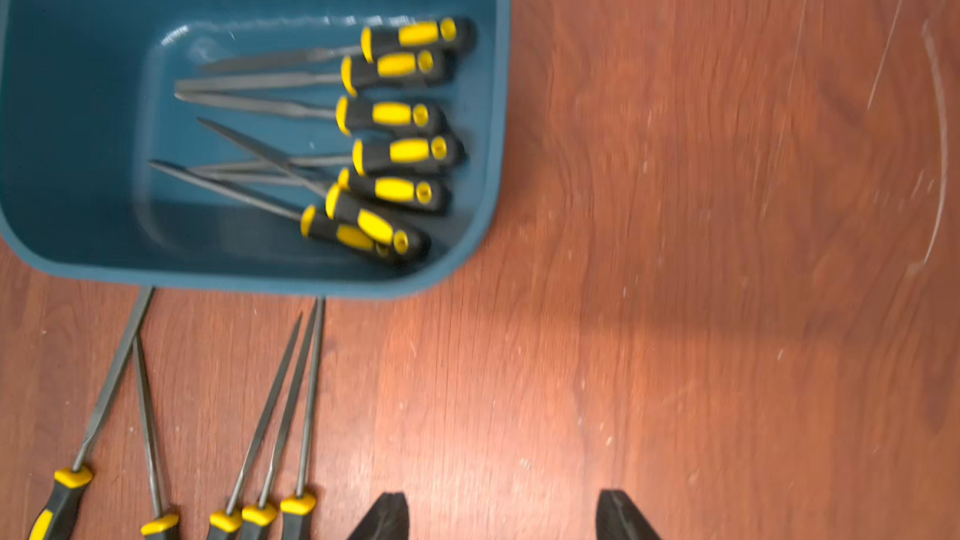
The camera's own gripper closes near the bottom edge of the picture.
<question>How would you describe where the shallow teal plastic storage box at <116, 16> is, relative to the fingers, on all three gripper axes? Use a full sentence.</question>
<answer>The arm brings its fingertips to the shallow teal plastic storage box at <116, 16> by translating the gripper 8.7 inches left, 4.7 inches up and 7.8 inches forward.</answer>
